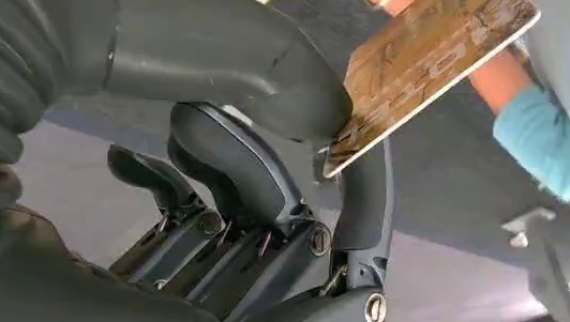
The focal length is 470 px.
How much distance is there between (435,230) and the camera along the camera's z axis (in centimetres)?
310.0

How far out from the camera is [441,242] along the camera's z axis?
3.310 m

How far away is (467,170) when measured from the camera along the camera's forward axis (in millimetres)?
2502

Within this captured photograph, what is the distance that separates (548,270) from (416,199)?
1.122m

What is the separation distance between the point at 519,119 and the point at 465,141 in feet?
5.739

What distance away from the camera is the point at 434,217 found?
2951 mm

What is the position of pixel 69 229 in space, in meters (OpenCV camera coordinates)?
(-1.089, 0.356, 2.483)

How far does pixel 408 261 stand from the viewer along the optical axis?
3.526 metres

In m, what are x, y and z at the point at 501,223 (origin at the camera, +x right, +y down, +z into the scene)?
(1.565, 0.445, 3.157)

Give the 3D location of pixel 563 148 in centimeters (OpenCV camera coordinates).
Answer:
(37.5, -1.9, 58.6)

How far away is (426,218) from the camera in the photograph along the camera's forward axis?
2933 mm

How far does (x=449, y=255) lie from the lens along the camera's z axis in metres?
3.558

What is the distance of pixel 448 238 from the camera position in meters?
3.250

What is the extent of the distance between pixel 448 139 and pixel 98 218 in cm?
179.5

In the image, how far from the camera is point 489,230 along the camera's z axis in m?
3.223
